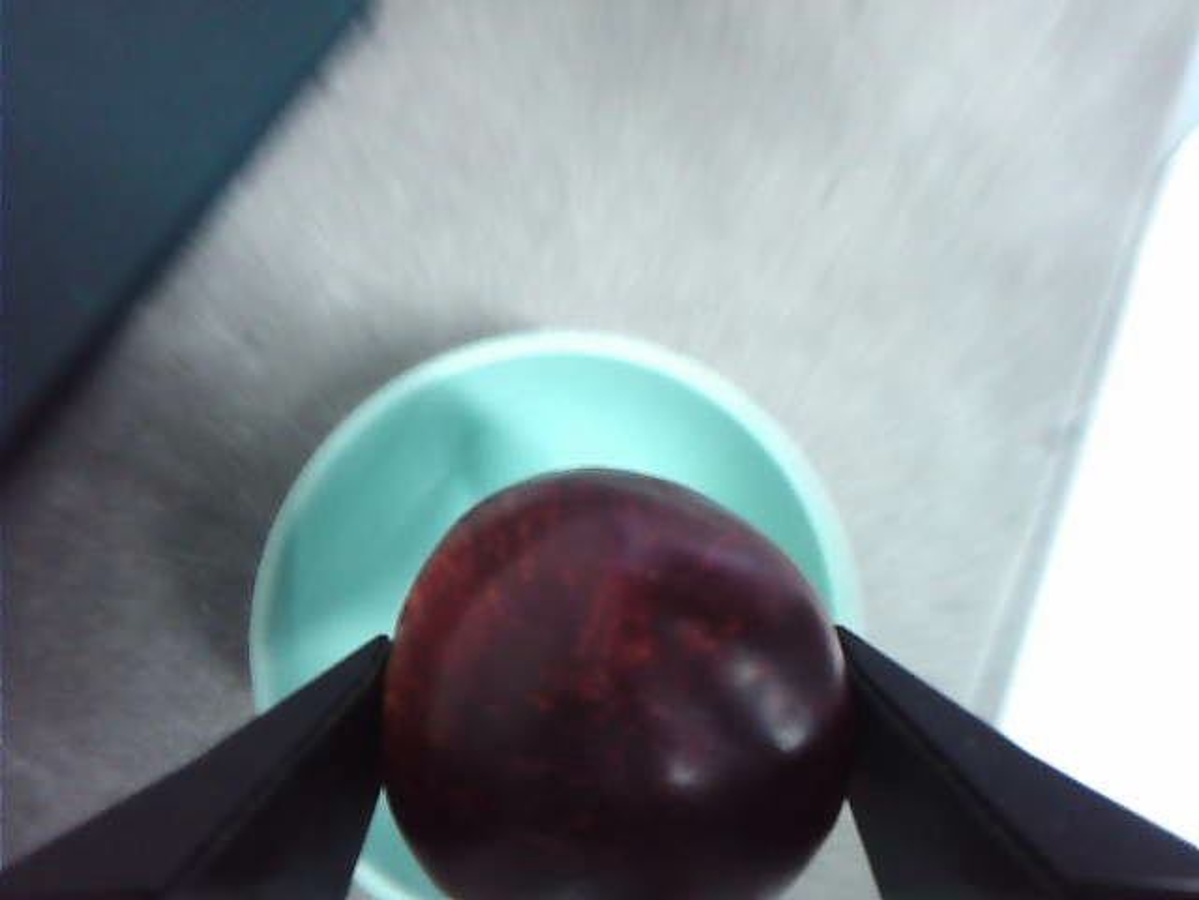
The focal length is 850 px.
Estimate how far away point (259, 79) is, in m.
0.24
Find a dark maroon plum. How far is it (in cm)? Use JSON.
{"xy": [619, 722], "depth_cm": 9.3}
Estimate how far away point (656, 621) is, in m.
0.10
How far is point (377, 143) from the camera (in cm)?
25.1
